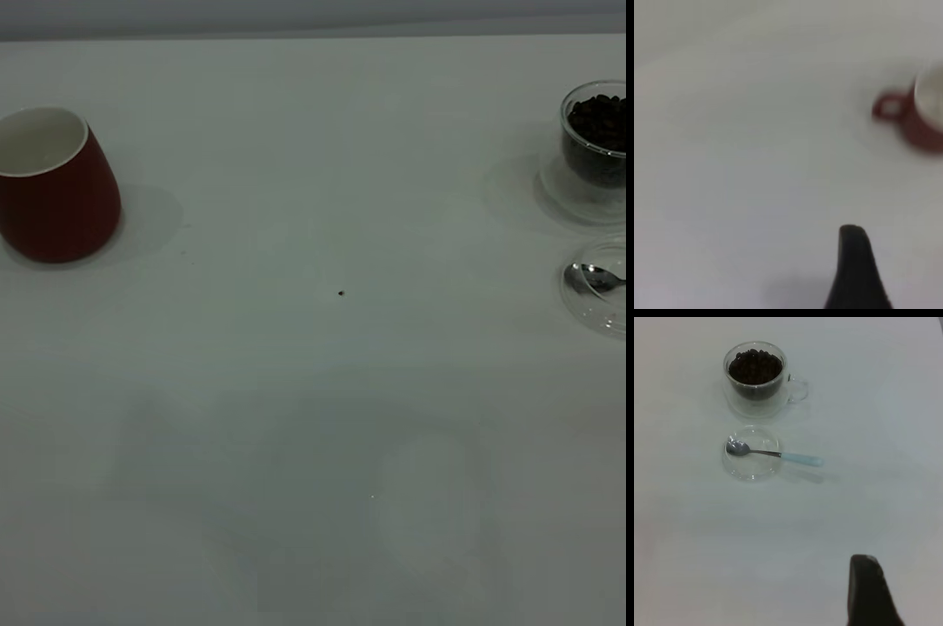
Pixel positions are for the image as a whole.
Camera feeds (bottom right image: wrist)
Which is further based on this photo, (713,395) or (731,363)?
(713,395)

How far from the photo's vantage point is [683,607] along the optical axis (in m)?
0.445

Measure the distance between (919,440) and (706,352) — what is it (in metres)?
0.364

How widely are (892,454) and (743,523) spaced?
0.229 meters

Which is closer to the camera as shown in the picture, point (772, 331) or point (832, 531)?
point (832, 531)

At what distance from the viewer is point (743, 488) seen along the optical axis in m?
0.521

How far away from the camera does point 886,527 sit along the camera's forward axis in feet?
1.636

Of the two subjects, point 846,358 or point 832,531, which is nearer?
point 832,531

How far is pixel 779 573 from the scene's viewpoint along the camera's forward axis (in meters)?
0.467

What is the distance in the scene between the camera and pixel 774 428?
1.878 ft

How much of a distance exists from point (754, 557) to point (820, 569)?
80 mm

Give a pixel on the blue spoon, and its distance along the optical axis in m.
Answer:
(774, 453), 0.548 m

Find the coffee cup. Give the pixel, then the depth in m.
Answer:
(756, 375), 0.545 m

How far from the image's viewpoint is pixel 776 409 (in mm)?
591

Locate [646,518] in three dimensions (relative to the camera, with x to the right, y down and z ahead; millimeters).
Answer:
(-181, 60, 496)

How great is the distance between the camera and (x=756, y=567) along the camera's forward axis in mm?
469

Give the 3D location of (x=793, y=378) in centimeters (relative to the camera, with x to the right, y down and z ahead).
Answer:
(0.8, -14.7, 62.1)

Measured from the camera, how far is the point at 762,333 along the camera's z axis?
67.2 cm

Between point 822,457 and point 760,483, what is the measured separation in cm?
9.5
